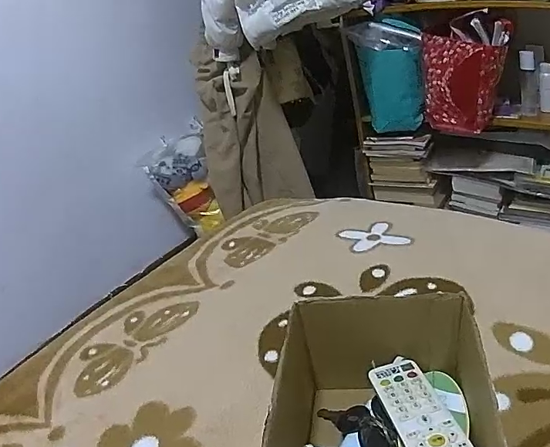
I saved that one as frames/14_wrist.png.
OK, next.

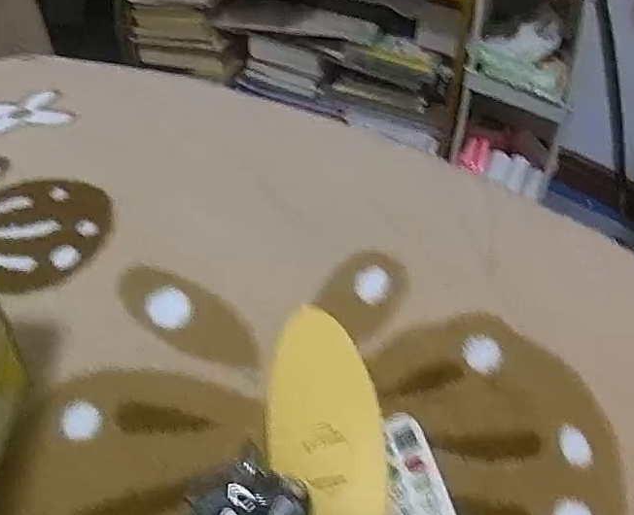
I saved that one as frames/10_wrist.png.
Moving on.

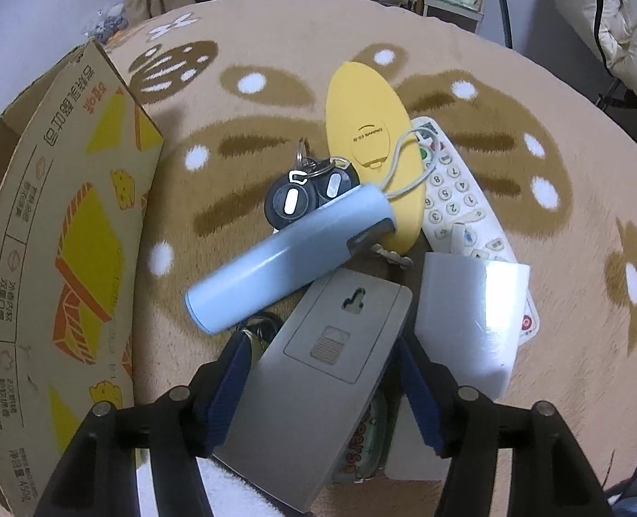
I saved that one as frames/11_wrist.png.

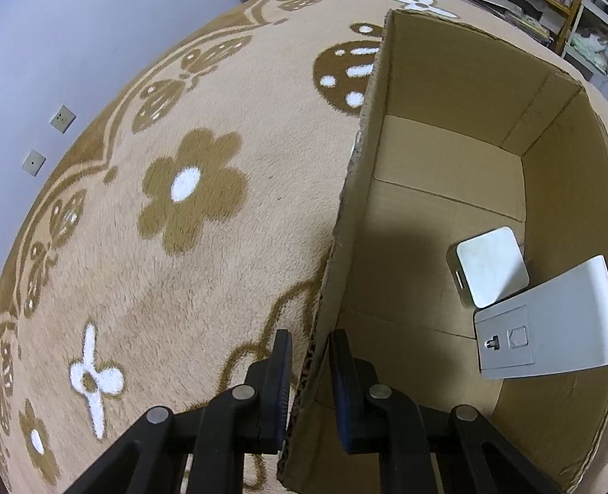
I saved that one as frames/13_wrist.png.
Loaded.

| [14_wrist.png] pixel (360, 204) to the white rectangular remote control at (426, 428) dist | 52.7 cm |
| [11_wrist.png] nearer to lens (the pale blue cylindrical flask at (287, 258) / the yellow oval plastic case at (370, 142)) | the pale blue cylindrical flask |
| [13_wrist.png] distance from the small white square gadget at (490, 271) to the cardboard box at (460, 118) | 12.3 cm |
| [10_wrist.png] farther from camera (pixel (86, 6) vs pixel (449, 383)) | pixel (86, 6) |
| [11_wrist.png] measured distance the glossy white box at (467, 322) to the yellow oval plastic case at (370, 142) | 11.2 cm |
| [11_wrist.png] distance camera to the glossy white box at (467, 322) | 10.6 cm |
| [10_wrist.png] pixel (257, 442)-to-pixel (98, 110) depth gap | 21.8 cm |
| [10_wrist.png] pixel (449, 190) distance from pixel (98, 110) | 29.8 cm |
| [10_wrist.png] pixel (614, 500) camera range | 27.0 cm |
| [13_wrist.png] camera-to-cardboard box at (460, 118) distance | 18.4 cm |
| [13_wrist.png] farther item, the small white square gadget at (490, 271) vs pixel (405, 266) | pixel (405, 266) |
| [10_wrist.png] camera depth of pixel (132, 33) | 117.1 cm |
